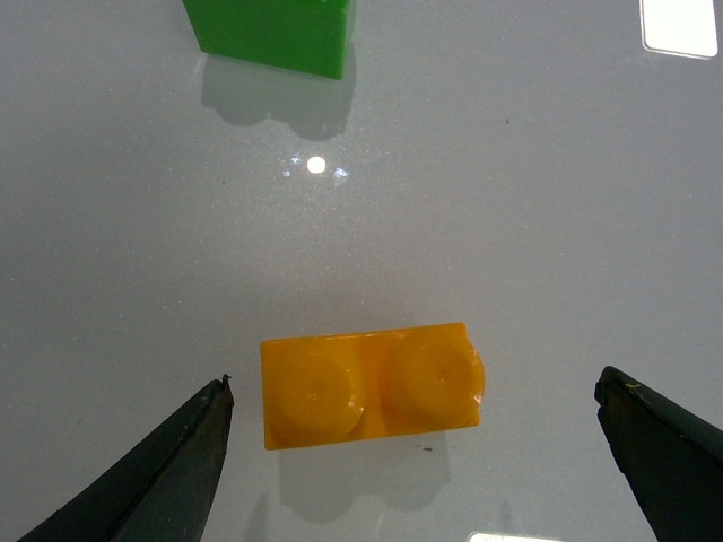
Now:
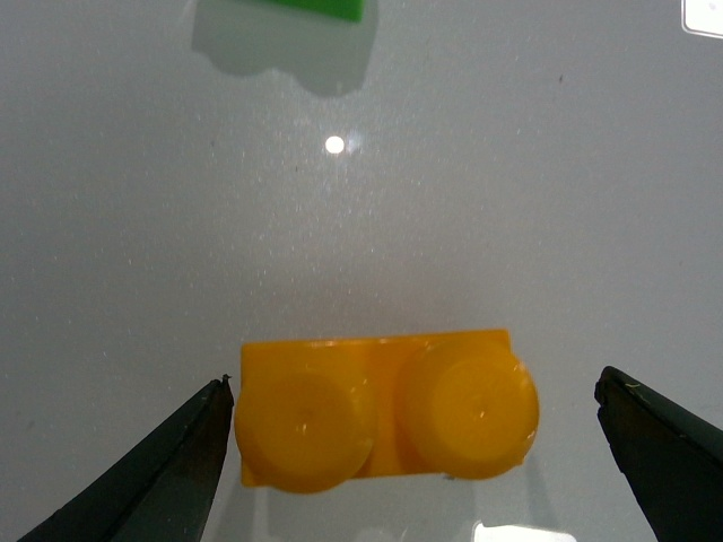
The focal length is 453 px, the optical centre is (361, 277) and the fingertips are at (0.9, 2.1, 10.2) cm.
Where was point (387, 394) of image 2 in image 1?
[373, 374]
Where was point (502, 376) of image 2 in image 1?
[457, 354]
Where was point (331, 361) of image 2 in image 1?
[331, 350]
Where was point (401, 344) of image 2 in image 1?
[383, 337]
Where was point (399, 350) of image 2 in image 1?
[381, 341]
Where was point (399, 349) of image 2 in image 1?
[381, 341]
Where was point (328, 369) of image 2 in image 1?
[330, 355]
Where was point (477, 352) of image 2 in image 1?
[439, 338]
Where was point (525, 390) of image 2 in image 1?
[475, 366]
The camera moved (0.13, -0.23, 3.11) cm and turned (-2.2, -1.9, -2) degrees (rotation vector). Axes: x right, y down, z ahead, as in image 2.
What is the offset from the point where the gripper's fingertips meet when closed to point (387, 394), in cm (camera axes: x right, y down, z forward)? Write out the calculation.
In image 1: (373, 374)
Lens distortion: small
Without the rotation = (373, 374) rotated by (2.2, 1.9, 2) degrees = (385, 357)
Parallax in y = 357 - 394 = -37 px
Pixels from centre = 357 - 277 = 80 px
Depth = (focal length * move down - pixels from centre * move ahead) / parallax = (453 * (-0.23) - 80 * 3.11) / (-37) = (-104.19 - 248.8) / (-37) = -352.99 / (-37) = 9.5 cm
Right of the camera = (x - centre x) * depth / focal length = (387 - 361) * 9.5 / 453 = 0.5 cm
Down from the camera = (y - centre y) * depth / focal length = (394 - 277) * 9.5 / 453 = 2.5 cm
From the fingertips = (right, down, depth) - fingertips = (0.5, 2.5, 9.5) - (0.9, 2.1, 10.2) = (-0.4, 0.4, -0.7) cm
Would the fingertips close on that exact spot? yes
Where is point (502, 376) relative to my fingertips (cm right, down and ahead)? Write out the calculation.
In image 1: (457, 354)
Lens distortion: small
Without the rotation = (457, 354) rotated by (2.2, 1.9, 2) degrees = (470, 340)
Parallax in y = 340 - 376 = -36 px
Pixels from centre = 340 - 277 = 63 px
Depth = (focal length * move down - pixels from centre * move ahead) / parallax = (453 * (-0.23) - 63 * 3.11) / (-36) = (-104.19 - 195.93) / (-36) = -300.12 / (-36) = 8.3 cm
Right of the camera = (x - centre x) * depth / focal length = (502 - 361) * 8.3 / 453 = 2.6 cm
Down from the camera = (y - centre y) * depth / focal length = (376 - 277) * 8.3 / 453 = 1.8 cm
From the fingertips = (right, down, depth) - fingertips = (2.6, 1.8, 8.3) - (0.9, 2.1, 10.2) = (1.7, -0.3, -1.9) cm
Would the fingertips close on that exact spot? maybe
